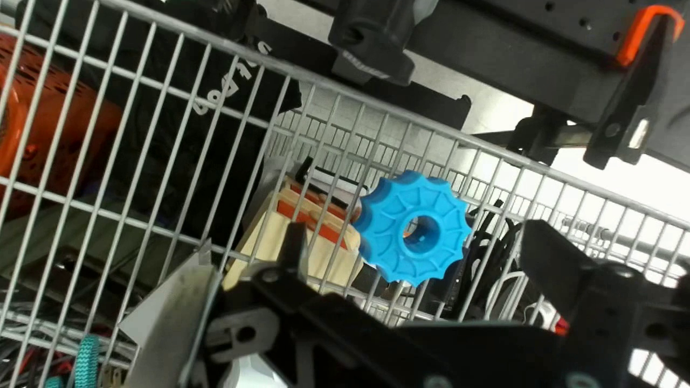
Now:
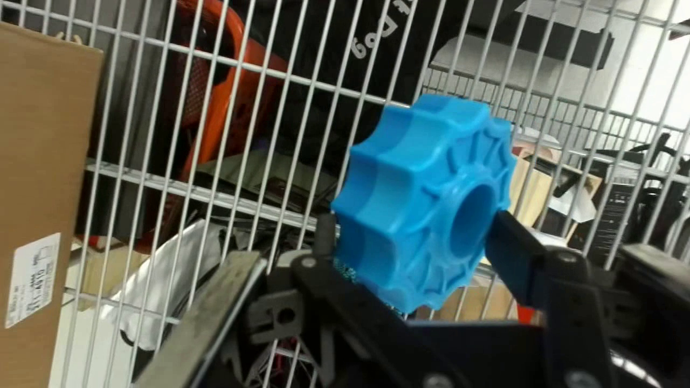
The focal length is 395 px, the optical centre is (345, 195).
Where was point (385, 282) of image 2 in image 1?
moved
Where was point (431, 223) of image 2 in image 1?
moved
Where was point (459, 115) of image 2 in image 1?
moved
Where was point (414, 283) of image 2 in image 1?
moved
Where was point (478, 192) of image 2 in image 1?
moved
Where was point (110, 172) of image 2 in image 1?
out of view
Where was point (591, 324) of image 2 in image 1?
on the gripper
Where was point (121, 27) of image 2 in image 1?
out of view
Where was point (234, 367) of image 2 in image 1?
on the gripper
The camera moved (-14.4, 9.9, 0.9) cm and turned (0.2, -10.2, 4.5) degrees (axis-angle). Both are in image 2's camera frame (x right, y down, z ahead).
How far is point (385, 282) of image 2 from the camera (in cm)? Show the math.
In image 1: it moved, so can't triangulate
Depth ≈ 13.1 cm
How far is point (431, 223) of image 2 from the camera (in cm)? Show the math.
In image 1: it moved, so can't triangulate
Depth ≈ 13.2 cm
